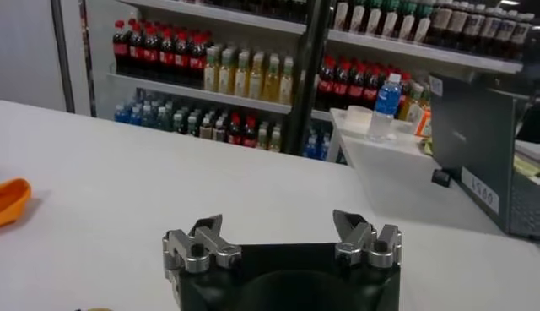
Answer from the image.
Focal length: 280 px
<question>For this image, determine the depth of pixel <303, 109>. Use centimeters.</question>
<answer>123.6 cm.</answer>
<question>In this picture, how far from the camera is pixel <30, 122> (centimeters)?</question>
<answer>58.5 cm.</answer>
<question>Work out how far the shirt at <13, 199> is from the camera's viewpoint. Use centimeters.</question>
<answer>36.7 cm.</answer>
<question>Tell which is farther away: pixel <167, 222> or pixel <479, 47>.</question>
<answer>Pixel <479, 47>.</answer>
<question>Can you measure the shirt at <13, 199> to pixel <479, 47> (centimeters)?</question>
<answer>159.7 cm.</answer>
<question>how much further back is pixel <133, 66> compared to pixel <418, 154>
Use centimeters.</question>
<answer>48.4 cm.</answer>
